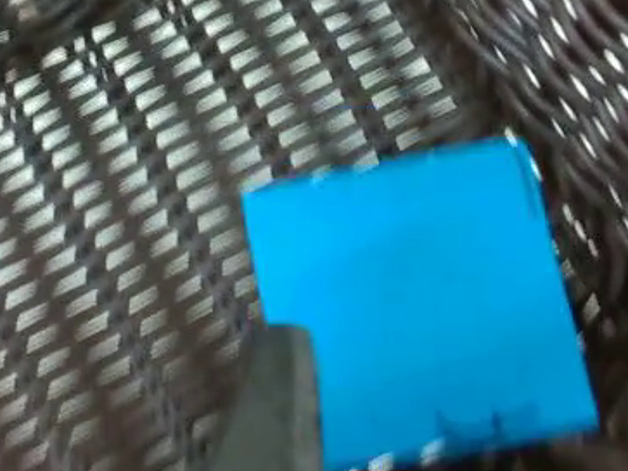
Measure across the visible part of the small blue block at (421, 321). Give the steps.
Actual size ≈ 4.8 cm
Edge pixels: (388, 162), (449, 456)
Size in pixels = √((449 − 388)² + (456 − 162)²) = 300 px
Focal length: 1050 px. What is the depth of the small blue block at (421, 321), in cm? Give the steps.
Distance from the camera = focal length × actual size / size in pixels = 1050 × 4.8 / 300 = 16.8 cm
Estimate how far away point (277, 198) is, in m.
0.178
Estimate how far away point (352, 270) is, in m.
0.174
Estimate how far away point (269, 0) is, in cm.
29.0
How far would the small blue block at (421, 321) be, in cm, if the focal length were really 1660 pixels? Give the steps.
Distance from the camera = focal length × actual size / size in pixels = 1660 × 4.8 / 300 = 26.6 cm
